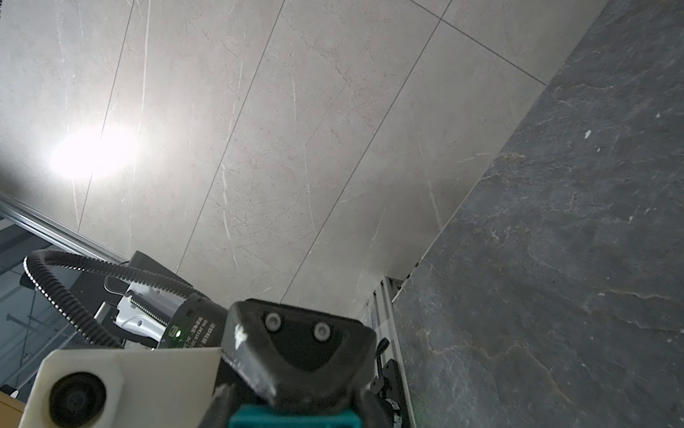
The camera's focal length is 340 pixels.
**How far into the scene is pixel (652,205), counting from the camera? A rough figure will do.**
32 centimetres

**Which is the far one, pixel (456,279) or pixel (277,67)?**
pixel (277,67)

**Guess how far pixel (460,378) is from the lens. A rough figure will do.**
42 centimetres

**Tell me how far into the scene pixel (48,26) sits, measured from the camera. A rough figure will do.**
57 centimetres

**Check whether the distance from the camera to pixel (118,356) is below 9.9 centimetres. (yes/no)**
no

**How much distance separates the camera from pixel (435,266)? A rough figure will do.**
60 centimetres

